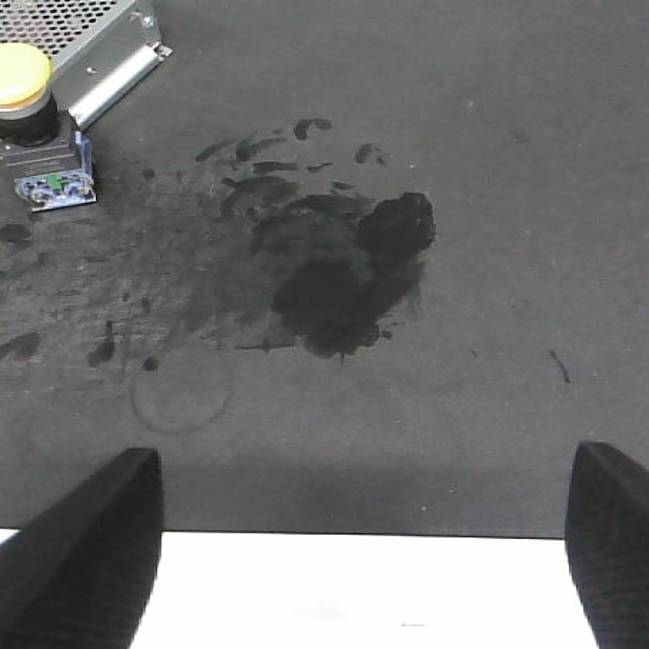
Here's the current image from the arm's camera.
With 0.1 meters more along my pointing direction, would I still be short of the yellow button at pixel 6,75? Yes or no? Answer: yes
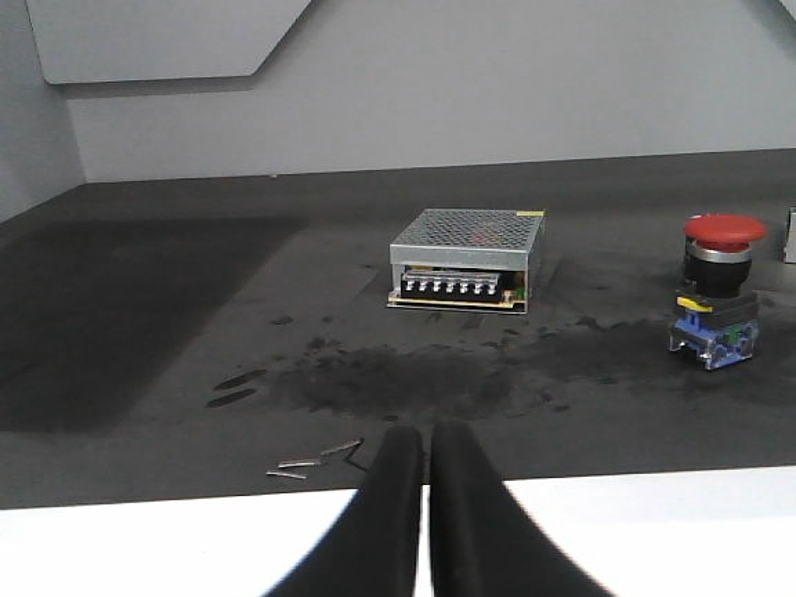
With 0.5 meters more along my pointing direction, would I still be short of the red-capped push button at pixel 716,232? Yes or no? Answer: no
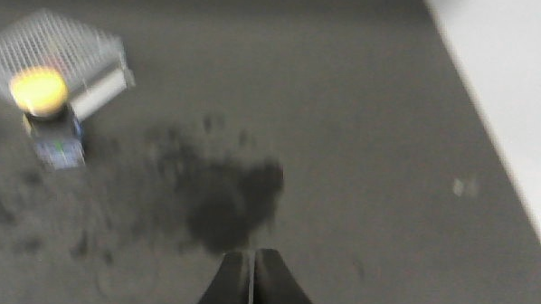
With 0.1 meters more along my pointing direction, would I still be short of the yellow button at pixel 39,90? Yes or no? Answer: yes
